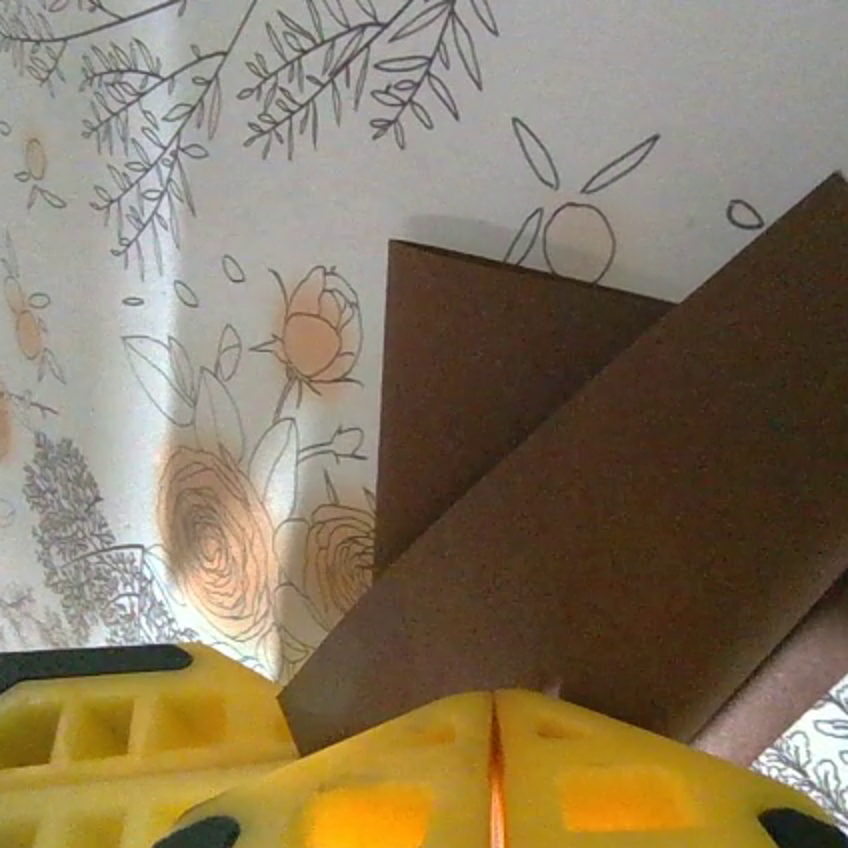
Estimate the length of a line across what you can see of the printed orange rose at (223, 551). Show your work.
Physical size ≈ 3.8 cm
Edges: (186, 448), (254, 636)
Size in the image = √((254 − 186)² + (636 − 448)²) = 200 px
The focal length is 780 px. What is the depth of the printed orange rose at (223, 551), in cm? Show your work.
Depth = focal length × physical size / size in the image = 780 × 3.8 / 200 = 14.8 cm
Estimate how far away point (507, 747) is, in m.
0.07
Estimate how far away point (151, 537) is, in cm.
16.5
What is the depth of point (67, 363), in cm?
17.2
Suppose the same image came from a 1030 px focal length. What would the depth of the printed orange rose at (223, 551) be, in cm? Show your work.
Depth = focal length × physical size / size in the image = 1030 × 3.8 / 200 = 19.6 cm
